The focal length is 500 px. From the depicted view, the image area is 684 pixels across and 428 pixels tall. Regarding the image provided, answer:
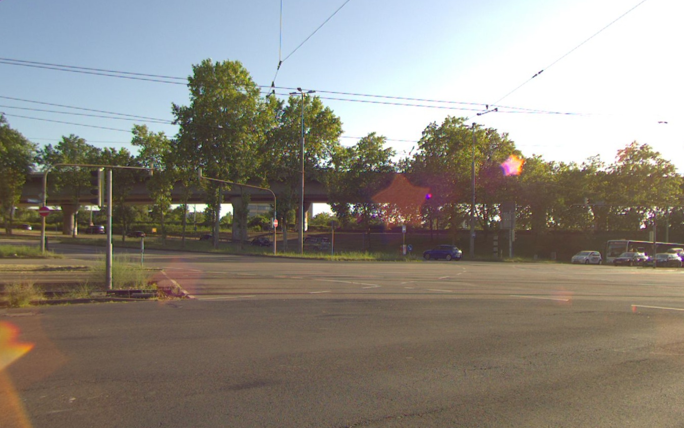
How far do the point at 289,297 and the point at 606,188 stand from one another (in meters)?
80.1

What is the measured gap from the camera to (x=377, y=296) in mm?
12303

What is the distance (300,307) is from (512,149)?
2926 inches

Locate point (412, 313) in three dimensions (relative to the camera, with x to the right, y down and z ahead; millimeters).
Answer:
(1379, 1874, 9763)

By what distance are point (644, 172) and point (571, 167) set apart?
2022 cm

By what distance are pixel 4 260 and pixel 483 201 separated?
54.2 m

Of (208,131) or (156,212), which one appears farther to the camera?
(156,212)

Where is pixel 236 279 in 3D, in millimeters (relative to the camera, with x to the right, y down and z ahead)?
(-3461, 2055, 16034)

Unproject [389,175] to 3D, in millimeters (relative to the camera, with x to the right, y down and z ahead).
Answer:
(7351, -5721, 78657)

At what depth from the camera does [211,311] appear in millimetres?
9066

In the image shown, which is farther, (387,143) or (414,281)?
(387,143)

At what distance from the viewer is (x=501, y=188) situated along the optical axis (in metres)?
63.3

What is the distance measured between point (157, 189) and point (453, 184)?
36.8 m

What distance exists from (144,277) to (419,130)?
61.5 metres

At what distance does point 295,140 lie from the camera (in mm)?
50159

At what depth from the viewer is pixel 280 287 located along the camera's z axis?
13832mm

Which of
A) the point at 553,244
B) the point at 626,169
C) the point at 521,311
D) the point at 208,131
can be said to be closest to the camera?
the point at 521,311

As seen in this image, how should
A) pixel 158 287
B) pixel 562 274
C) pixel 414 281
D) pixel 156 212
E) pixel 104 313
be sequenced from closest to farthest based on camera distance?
pixel 104 313, pixel 158 287, pixel 414 281, pixel 562 274, pixel 156 212

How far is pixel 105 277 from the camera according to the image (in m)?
14.3

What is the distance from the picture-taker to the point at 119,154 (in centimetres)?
5200

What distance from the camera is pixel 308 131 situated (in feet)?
167

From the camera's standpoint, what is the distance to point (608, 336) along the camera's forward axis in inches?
313

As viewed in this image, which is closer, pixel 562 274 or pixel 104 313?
pixel 104 313
